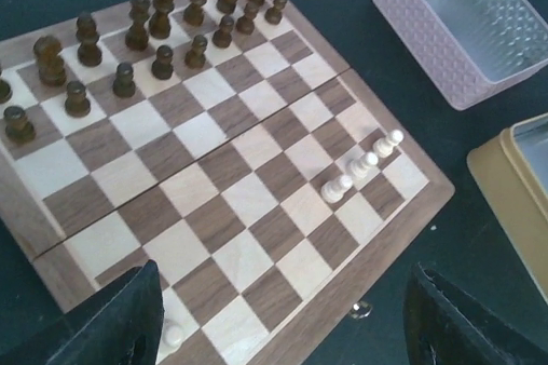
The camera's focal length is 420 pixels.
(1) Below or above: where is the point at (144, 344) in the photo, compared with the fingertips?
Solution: below
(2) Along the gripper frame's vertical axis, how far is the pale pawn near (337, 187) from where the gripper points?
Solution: down by 0.087 meters
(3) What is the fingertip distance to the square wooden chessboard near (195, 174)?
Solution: ~0.202 meters
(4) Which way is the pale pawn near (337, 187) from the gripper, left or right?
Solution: right
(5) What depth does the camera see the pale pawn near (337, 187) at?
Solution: ~0.302 meters
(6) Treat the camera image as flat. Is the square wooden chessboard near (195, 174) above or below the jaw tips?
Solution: above
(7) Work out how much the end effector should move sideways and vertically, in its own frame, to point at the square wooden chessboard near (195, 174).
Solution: left by 0.062 meters, then down by 0.071 meters
